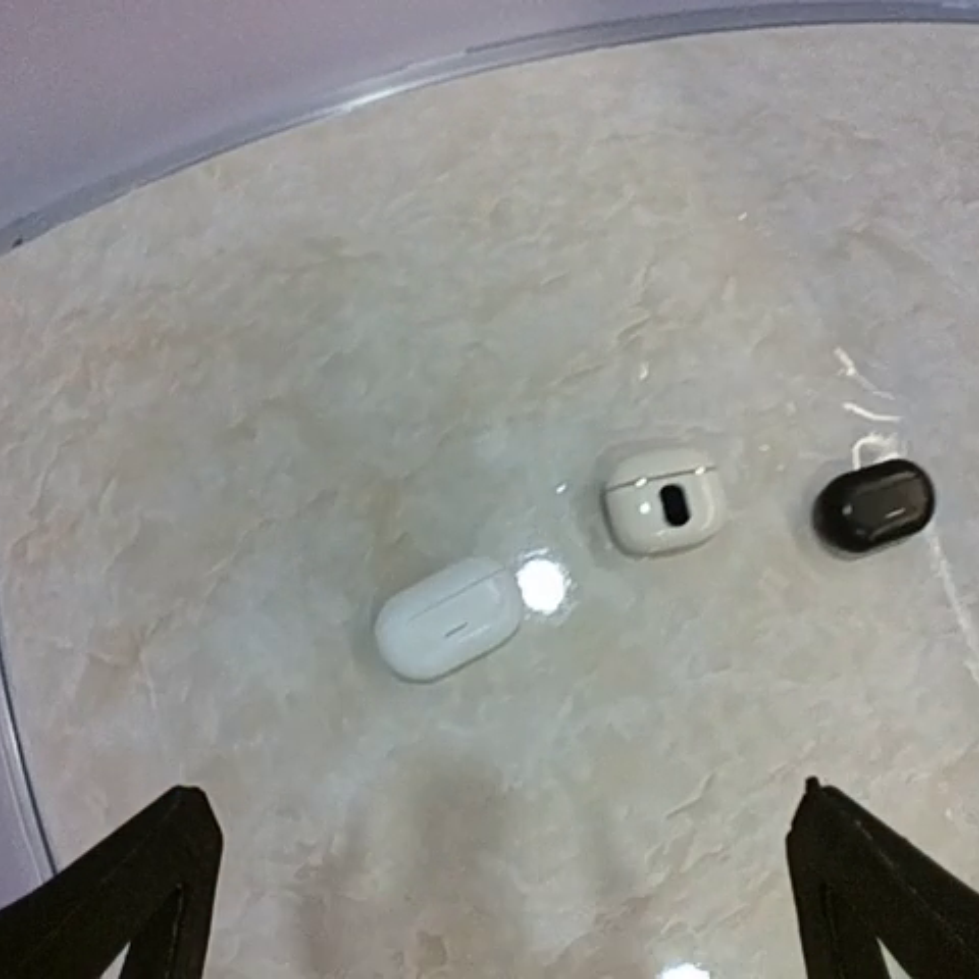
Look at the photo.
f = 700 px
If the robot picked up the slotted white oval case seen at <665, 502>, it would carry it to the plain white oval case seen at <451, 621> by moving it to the left in the frame.
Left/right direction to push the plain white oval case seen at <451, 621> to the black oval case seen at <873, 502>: right.
